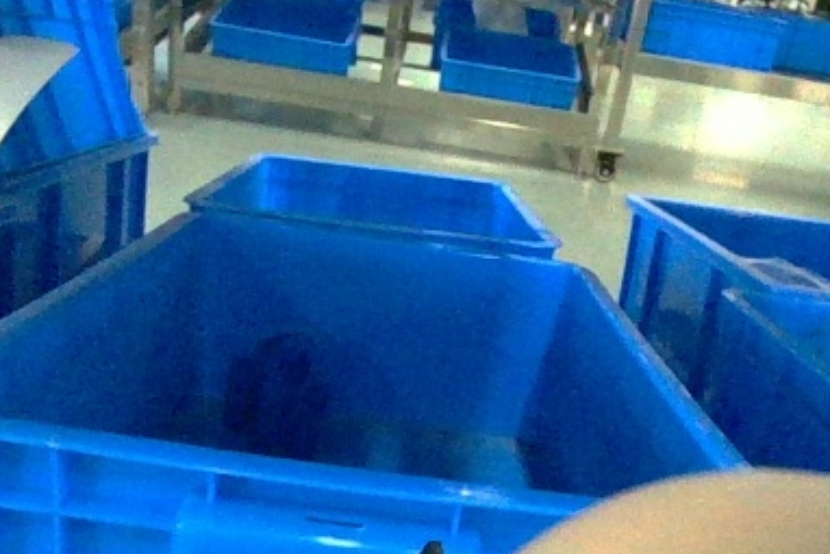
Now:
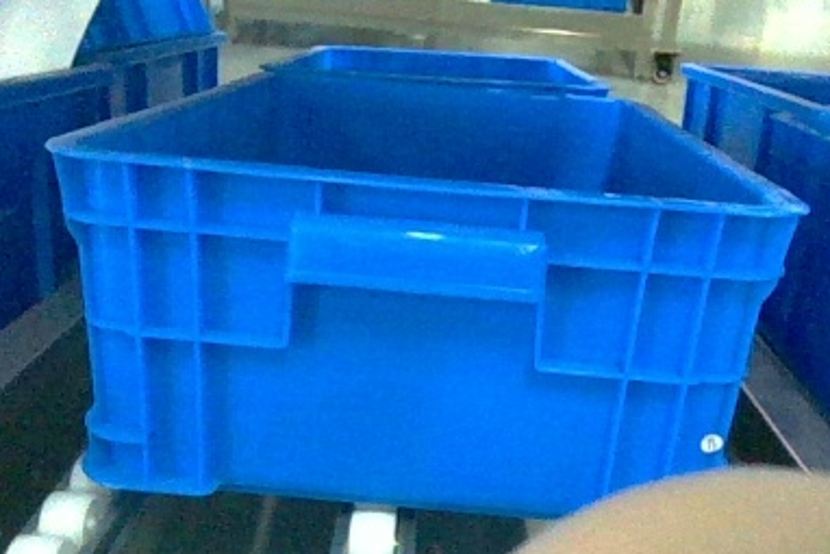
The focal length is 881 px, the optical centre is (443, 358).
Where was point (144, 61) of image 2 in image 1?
[60, 181]
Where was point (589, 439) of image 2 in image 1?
out of view
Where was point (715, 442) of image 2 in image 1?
out of view
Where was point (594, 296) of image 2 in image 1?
out of view
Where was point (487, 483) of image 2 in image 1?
out of view
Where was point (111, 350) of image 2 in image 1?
out of view
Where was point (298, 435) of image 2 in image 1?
out of view
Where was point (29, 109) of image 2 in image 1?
out of view
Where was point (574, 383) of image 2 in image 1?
out of view
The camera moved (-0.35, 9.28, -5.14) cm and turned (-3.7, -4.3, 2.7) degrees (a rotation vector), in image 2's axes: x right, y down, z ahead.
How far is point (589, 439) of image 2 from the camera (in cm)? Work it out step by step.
Same point in image 1: out of view, so can't triangulate
Estimated depth ~ 40.5 cm
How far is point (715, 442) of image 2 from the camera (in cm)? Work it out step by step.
Same point in image 1: out of view, so can't triangulate
Estimated depth ~ 40.5 cm
